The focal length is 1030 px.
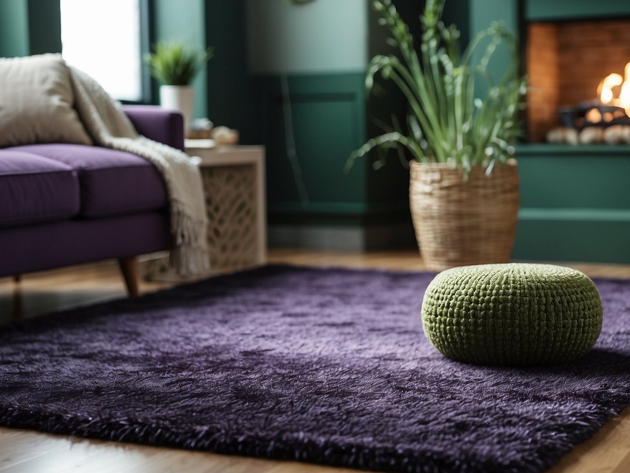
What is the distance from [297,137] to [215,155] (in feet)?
4.15

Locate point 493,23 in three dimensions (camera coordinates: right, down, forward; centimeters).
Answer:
(79, -94, 459)

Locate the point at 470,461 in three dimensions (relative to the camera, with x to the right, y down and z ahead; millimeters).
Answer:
(235, 342, 1572)

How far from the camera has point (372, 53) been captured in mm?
5085

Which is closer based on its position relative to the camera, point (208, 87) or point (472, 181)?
point (472, 181)

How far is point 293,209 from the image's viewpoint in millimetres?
5302

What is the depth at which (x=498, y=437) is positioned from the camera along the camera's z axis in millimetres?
1692

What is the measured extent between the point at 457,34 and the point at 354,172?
1229mm

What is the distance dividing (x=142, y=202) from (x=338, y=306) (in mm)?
724

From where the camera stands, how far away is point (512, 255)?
4.54 metres

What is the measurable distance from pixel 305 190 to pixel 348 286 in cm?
170

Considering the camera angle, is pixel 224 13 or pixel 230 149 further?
pixel 224 13

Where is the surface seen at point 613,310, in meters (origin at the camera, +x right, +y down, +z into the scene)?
(0.86, 0.21, 3.00)

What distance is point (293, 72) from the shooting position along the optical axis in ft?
17.2

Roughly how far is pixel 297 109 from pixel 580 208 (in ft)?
5.12

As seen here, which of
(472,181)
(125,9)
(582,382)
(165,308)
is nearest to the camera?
(582,382)

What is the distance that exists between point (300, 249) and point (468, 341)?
118 inches

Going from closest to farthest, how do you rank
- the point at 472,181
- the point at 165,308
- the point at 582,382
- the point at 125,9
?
1. the point at 582,382
2. the point at 165,308
3. the point at 472,181
4. the point at 125,9

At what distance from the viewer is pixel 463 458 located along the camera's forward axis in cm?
158

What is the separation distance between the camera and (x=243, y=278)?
380cm

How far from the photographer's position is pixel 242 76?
210 inches

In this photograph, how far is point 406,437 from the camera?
5.57 feet

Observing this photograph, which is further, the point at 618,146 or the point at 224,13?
the point at 224,13
